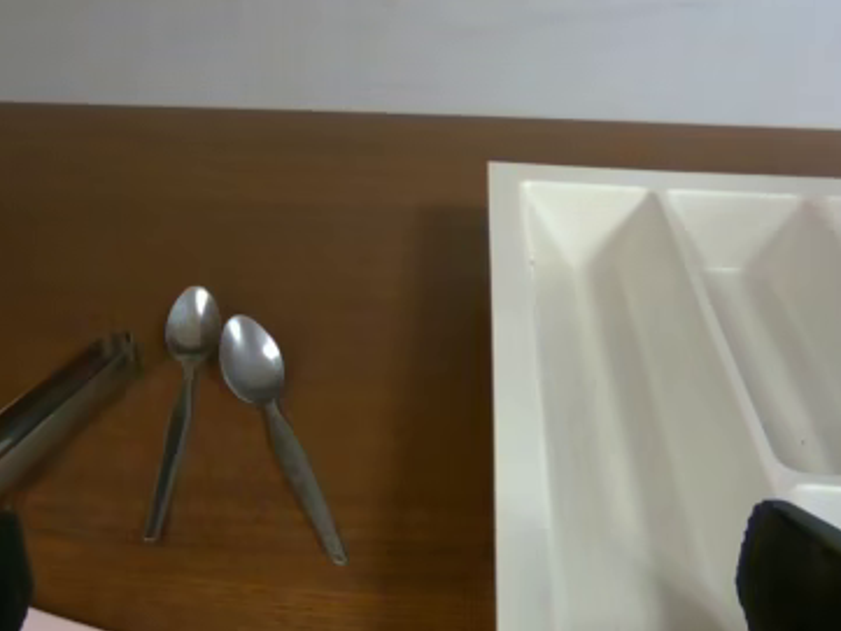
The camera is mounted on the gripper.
Prompt: Determine whether the slim metal handle @ <290, 455> is positioned to the right of the gripper in the frame.
Response: no

Prompt: gripper has to go left to reach the plain steel spoon @ <250, 348>?
Response: yes

Prompt: What forward advance puts the fingertips level with the slim metal handle @ <290, 455>? Tell me briefly.
Response: Close to 7.3 in.

